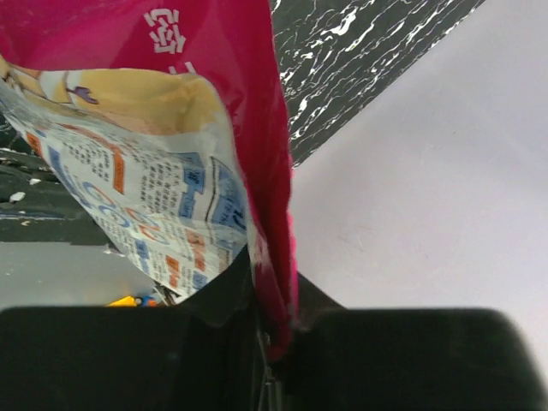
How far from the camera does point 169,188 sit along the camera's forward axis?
0.166 meters

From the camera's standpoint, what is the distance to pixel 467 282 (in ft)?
1.947

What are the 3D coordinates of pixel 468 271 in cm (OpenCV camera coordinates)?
(36.0, 11.4, 59.4)

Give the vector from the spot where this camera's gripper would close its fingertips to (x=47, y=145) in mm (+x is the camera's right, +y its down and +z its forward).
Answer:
(-129, -56, 48)

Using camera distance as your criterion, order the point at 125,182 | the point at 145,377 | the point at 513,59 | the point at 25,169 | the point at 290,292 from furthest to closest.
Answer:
1. the point at 513,59
2. the point at 25,169
3. the point at 125,182
4. the point at 290,292
5. the point at 145,377

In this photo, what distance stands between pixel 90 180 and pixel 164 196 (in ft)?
0.197

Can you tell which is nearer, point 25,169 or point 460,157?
point 25,169

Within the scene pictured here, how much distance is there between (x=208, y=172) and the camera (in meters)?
0.141

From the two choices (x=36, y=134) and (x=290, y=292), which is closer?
(x=290, y=292)

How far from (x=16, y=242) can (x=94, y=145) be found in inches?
15.19

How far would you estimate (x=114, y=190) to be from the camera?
0.639ft

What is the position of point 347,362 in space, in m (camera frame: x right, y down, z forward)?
(0.009, 0.017, 0.038)

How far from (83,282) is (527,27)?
962 mm

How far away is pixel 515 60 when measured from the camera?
1.999ft

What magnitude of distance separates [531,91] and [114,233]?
0.716 m

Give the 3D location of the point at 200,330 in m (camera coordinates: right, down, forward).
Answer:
(-0.009, 0.016, 0.043)

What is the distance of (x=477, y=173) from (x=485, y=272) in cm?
17.9

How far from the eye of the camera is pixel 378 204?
26.91 inches

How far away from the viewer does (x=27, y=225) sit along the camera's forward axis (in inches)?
17.08

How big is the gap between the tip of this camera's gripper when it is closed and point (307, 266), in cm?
60.6

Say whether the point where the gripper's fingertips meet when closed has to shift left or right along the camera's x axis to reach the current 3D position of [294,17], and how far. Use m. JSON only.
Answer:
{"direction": "right", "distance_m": 0.033}

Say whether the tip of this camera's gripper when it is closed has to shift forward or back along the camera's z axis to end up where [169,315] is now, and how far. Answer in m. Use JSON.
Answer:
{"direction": "back", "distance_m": 0.112}

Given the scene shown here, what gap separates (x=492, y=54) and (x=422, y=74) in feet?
0.404

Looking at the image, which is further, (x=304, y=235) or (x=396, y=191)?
(x=304, y=235)

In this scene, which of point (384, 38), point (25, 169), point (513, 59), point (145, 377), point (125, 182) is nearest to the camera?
point (145, 377)

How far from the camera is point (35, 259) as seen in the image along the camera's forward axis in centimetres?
50.5

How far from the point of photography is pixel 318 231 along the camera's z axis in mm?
735
